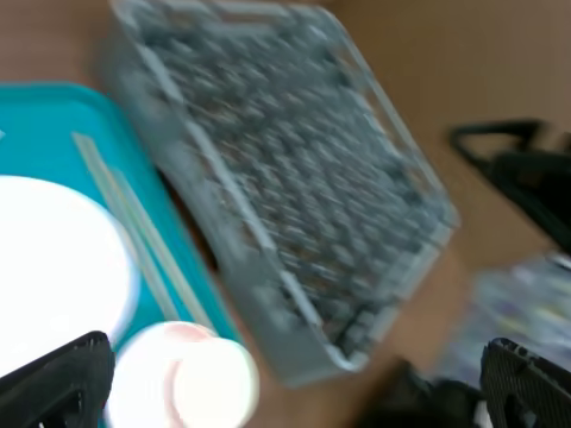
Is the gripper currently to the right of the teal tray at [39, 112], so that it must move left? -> yes
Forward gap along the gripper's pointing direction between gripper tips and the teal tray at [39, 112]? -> 34.2 centimeters
